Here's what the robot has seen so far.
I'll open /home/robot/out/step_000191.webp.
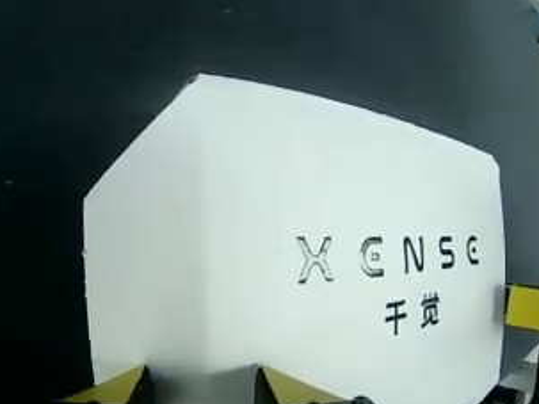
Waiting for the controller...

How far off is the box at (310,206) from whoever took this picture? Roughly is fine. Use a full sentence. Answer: The distance from the camera to the box at (310,206) is 13 centimetres.
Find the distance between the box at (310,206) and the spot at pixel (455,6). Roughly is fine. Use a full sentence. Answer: The direct distance between the box at (310,206) and the spot at pixel (455,6) works out to 33 centimetres.
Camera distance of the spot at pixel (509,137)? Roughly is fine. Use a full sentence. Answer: In camera coordinates, the spot at pixel (509,137) has a depth of 33 centimetres.
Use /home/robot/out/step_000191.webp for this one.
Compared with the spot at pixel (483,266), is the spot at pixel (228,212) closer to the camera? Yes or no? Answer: yes
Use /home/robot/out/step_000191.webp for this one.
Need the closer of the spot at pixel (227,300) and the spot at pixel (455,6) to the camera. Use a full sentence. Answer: Looking at the spot at pixel (227,300) and the spot at pixel (455,6), the camera sits closer to the spot at pixel (227,300).
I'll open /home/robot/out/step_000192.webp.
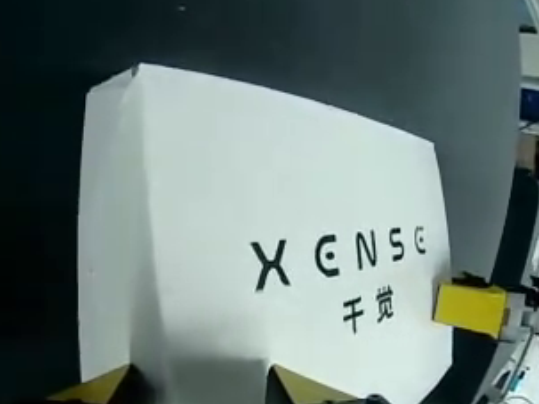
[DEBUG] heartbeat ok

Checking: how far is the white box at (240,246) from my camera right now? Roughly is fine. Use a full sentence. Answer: The picture puts the white box at (240,246) at a depth of 11 centimetres.
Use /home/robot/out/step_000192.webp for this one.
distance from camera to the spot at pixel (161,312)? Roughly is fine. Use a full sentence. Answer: The distance from the camera to the spot at pixel (161,312) is 9 centimetres.
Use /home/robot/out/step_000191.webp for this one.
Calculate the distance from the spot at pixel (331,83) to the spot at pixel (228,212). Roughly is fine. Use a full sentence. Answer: The spot at pixel (228,212) lies at a distance from the spot at pixel (331,83) of about 12 centimetres.
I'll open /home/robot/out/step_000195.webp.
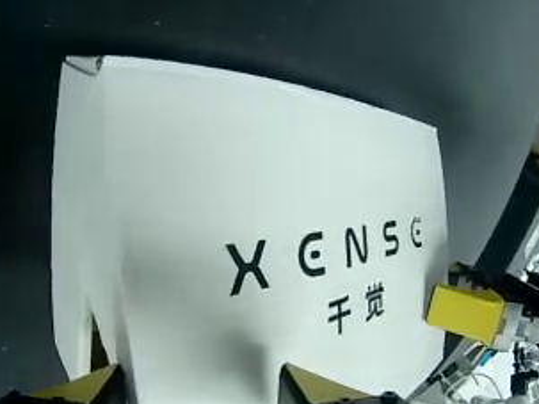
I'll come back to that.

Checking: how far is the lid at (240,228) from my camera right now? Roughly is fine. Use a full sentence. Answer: The lid at (240,228) appears at a camera distance of 12 centimetres.
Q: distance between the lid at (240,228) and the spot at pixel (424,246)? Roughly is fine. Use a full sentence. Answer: The distance separating the lid at (240,228) and the spot at pixel (424,246) is roughly 15 centimetres.
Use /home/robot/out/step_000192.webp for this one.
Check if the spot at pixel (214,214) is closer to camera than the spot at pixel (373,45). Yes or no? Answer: yes
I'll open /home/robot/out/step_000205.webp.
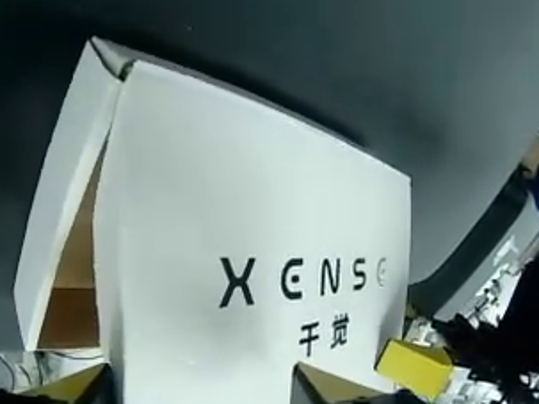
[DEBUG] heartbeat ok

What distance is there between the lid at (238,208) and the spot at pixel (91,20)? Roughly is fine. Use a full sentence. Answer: Measured in 3D, the distance from the lid at (238,208) to the spot at pixel (91,20) is 9 centimetres.
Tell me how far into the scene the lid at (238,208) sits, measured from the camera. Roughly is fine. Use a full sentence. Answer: The camera sees the lid at (238,208) at a depth of 13 centimetres.
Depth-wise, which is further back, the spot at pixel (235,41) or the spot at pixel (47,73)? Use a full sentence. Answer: Comparing the spot at pixel (235,41) with the spot at pixel (47,73), the object at greater depth is the spot at pixel (235,41).
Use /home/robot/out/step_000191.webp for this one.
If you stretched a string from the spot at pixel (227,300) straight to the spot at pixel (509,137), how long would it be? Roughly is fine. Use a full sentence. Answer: Taking depth into account, the spot at pixel (227,300) and the spot at pixel (509,137) are 36 centimetres apart.
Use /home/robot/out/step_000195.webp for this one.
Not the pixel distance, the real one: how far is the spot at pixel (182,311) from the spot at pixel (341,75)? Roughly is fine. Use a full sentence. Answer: The Euclidean distance from the spot at pixel (182,311) to the spot at pixel (341,75) measures 15 centimetres.
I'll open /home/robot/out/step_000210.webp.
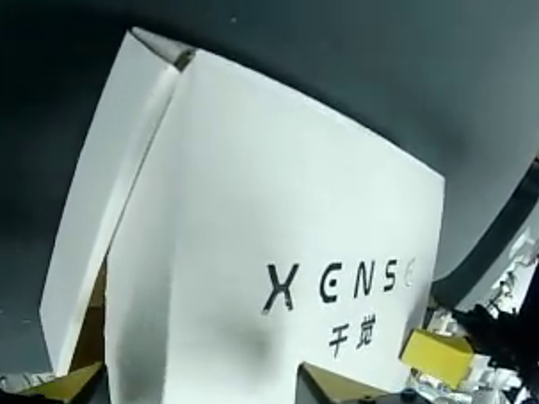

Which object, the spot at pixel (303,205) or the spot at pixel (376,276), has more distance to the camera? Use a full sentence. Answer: Measured from the camera, the farther of the spot at pixel (303,205) and the spot at pixel (376,276) is the spot at pixel (376,276).
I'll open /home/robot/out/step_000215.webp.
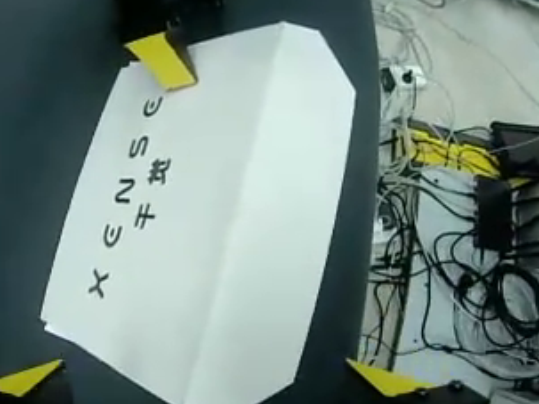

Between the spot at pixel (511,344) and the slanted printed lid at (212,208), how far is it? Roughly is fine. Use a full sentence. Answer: The vector from the slanted printed lid at (212,208) to the spot at pixel (511,344) has a length of 104 centimetres.
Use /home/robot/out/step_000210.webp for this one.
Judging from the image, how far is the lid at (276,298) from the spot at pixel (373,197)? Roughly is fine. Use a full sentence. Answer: The lid at (276,298) and the spot at pixel (373,197) are 7 centimetres apart.
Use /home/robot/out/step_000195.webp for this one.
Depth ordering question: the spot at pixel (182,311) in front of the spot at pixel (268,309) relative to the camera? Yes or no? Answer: yes
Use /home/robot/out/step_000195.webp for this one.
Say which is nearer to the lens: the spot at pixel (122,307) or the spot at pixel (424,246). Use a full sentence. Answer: Weighing the spot at pixel (122,307) against the spot at pixel (424,246) for camera distance, the nearer is the spot at pixel (122,307).
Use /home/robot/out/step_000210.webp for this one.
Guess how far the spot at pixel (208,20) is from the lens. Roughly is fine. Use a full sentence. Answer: Looking through the camera, the spot at pixel (208,20) is about 12 centimetres away.
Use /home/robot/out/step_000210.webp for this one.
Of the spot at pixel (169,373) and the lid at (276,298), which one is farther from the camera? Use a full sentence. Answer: Comparing the spot at pixel (169,373) and the lid at (276,298), the more distant object is the lid at (276,298).
